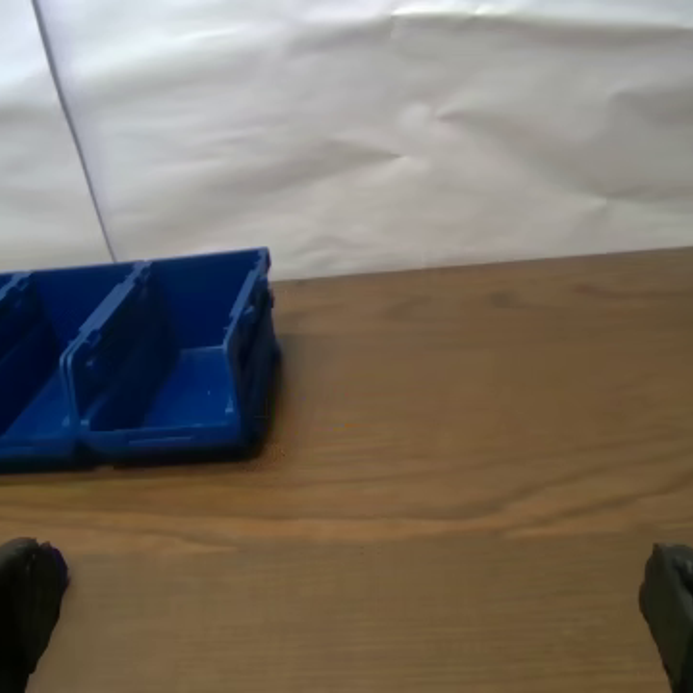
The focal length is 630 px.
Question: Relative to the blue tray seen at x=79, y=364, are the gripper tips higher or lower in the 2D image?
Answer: In the 2D image, the gripper tips appear lower than the blue tray seen at x=79, y=364.

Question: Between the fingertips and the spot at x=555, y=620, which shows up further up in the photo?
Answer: In the photo, the fingertips appear further up.

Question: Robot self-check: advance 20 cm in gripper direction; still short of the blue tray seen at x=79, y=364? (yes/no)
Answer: Yes.

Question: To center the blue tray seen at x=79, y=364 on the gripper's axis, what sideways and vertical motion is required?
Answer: The gripper should go 16.9 cm left and 11.0 cm down.

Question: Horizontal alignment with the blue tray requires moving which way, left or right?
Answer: Left, that's it.

